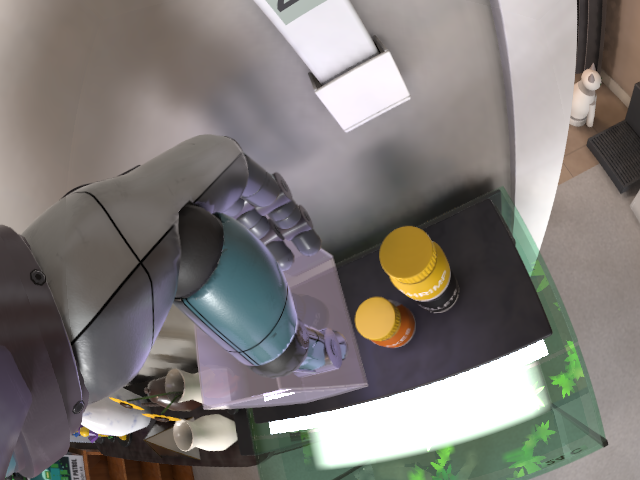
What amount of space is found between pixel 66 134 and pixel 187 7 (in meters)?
0.15

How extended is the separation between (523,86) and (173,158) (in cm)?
30.7

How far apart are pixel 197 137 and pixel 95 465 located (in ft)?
8.07

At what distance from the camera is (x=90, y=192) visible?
0.225ft

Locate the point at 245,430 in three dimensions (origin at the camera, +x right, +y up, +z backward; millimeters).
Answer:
(-114, -293, -431)

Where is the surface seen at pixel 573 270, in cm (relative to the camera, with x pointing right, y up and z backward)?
(118.2, -14.2, -118.8)

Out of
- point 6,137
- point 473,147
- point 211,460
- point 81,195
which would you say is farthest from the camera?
point 211,460

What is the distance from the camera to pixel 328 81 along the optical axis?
21.1cm

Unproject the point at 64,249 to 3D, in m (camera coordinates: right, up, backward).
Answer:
(-0.057, -0.002, -0.057)

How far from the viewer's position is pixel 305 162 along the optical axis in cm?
31.0

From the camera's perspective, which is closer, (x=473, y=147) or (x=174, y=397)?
(x=473, y=147)

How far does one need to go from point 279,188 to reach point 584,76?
177.7 cm

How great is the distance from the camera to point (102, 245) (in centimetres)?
6.5

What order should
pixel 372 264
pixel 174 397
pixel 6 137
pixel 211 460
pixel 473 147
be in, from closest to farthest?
pixel 6 137
pixel 473 147
pixel 372 264
pixel 174 397
pixel 211 460

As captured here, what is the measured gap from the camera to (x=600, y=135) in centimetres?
121.3

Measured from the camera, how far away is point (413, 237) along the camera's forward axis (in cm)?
23.8

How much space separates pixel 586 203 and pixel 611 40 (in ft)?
3.26

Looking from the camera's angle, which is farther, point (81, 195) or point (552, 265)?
point (552, 265)

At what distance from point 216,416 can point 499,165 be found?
0.83 m

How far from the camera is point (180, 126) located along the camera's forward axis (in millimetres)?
239

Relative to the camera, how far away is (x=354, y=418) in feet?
1.19

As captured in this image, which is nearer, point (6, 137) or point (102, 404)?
point (6, 137)

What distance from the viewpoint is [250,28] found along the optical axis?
184mm
